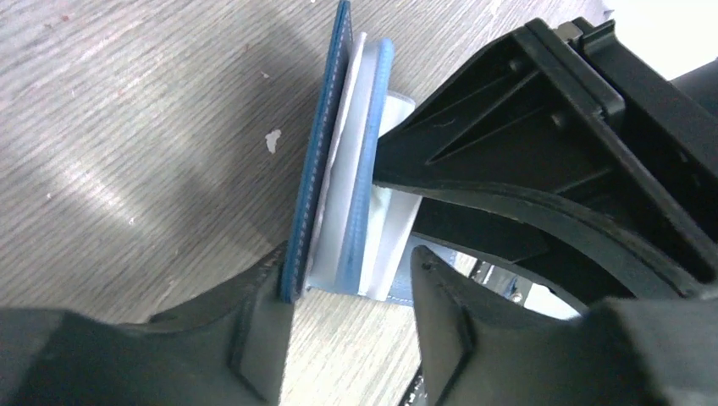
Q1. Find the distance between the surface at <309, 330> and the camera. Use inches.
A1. It's 7.3 in away.

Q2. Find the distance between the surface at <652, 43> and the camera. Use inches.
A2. It's 20.4 in away.

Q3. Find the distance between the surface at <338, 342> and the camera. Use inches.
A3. It's 7.9 in away.

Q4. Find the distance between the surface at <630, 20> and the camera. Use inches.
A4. It's 20.2 in away.

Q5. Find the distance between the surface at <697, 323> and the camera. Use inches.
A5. It's 1.3 in away.

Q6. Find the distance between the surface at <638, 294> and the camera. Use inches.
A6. It's 3.6 in away.

